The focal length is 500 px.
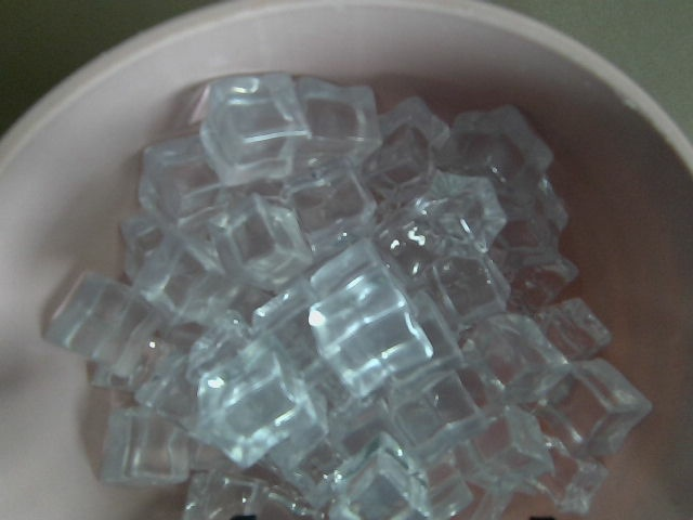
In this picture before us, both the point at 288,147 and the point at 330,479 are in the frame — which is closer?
the point at 288,147

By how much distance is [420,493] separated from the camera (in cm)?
14.2

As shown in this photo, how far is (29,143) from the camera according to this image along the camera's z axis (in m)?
0.096

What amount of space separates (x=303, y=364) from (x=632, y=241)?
10.1 centimetres

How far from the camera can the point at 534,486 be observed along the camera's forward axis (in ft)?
0.545

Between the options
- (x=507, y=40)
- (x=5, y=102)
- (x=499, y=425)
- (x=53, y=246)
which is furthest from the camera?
(x=5, y=102)

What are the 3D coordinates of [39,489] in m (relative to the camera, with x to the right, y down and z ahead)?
(-0.091, 0.068, 0.147)

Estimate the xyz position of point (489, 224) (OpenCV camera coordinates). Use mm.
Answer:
(40, -10, 142)

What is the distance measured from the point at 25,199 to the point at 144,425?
0.089m

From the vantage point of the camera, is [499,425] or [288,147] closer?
[288,147]

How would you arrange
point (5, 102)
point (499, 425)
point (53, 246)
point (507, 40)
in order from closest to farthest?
point (507, 40) → point (53, 246) → point (499, 425) → point (5, 102)

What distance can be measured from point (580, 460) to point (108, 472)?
0.500ft

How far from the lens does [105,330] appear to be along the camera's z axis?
152 mm

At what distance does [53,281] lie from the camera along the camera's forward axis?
0.469 ft

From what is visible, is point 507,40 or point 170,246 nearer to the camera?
point 507,40

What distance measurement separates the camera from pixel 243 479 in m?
0.180

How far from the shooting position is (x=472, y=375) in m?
0.161

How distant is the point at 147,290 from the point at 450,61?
0.343ft

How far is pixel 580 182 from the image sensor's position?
0.147 meters

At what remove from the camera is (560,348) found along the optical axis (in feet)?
0.545

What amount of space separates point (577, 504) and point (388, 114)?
13.9 cm

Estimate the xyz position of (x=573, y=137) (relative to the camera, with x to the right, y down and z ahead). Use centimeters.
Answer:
(5.9, -3.2, 13.1)
